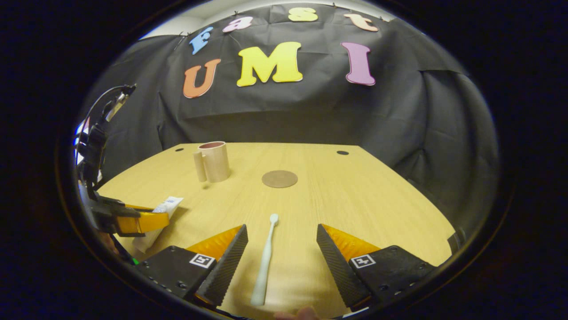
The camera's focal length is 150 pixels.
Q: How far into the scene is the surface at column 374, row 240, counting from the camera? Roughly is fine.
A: approximately 17 centimetres
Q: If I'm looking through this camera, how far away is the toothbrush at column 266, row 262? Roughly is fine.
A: approximately 14 centimetres
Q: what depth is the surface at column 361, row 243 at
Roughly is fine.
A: approximately 9 centimetres
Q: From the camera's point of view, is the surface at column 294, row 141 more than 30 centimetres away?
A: yes
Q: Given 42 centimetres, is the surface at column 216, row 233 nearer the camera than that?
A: yes
